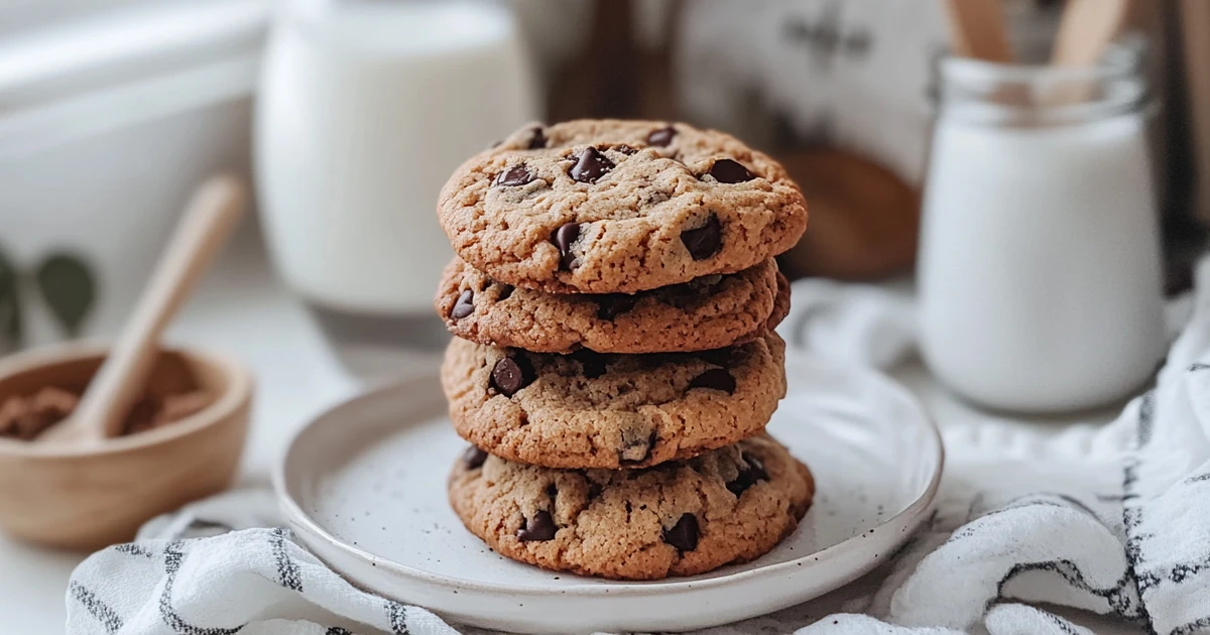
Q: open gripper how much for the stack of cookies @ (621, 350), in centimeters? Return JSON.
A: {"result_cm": 7.8}
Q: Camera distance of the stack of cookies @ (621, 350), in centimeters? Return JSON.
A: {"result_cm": 43.3}
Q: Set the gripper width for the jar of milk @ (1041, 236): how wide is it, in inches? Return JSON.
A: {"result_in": 2.7}
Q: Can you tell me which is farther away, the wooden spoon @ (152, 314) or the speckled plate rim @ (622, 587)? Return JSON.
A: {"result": "wooden spoon"}
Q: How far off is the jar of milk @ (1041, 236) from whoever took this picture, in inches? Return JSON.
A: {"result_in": 22.0}
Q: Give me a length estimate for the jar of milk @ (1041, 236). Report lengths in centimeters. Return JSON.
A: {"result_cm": 10.0}
